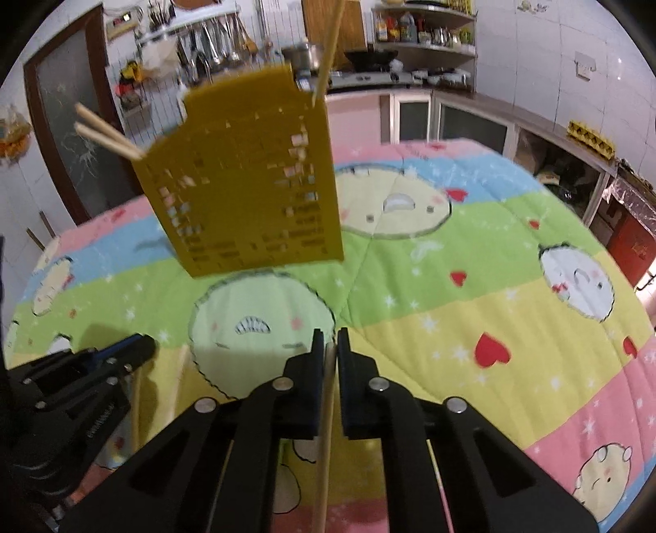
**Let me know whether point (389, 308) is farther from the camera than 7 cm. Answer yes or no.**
Yes.

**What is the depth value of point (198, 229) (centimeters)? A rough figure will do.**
19 cm.

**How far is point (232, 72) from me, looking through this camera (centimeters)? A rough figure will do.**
102 cm.

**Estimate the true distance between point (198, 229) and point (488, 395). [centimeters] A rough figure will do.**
24 cm.

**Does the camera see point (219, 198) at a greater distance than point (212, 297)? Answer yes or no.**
No.

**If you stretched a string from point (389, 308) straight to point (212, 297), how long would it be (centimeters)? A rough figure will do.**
14 cm.

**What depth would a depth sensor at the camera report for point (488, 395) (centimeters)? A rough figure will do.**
12 cm.

